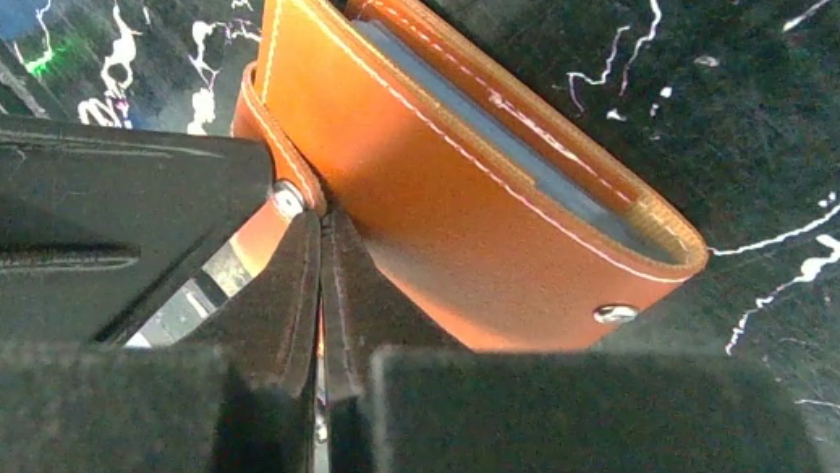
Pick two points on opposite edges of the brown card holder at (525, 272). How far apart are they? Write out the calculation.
True span ~ 7.9 cm
Opposite edges: (264, 25), (622, 319)
Span in pixels = sqrt((622 - 264)**2 + (319 - 25)**2) = 463 px
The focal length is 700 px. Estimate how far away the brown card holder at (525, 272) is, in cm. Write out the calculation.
Depth = focal length * true span / span in pixels = 700 * 7.9 / 463 = 11.9 cm
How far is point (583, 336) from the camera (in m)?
0.119
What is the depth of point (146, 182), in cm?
13.6
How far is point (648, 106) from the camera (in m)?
0.099
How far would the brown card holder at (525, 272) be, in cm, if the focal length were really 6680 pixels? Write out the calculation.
Depth = focal length * true span / span in pixels = 6680 * 7.9 / 463 = 114.0 cm
